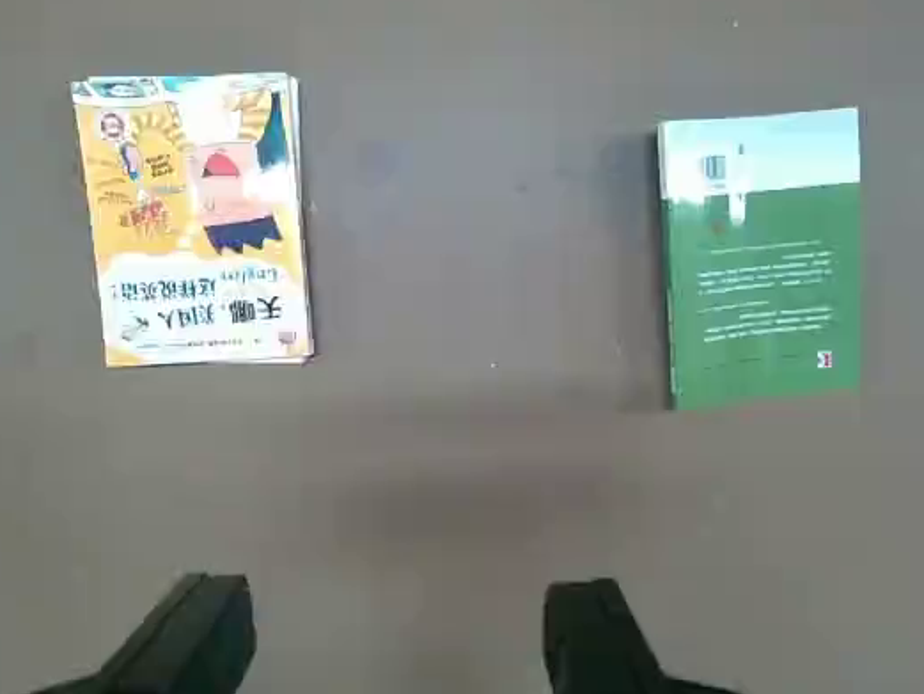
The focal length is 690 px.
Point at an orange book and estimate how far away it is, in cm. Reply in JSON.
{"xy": [195, 215], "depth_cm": 56.8}
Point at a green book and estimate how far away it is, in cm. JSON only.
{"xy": [759, 260], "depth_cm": 58.1}
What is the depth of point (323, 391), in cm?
62.0
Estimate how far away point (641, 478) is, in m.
0.64
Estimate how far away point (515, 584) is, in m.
0.65
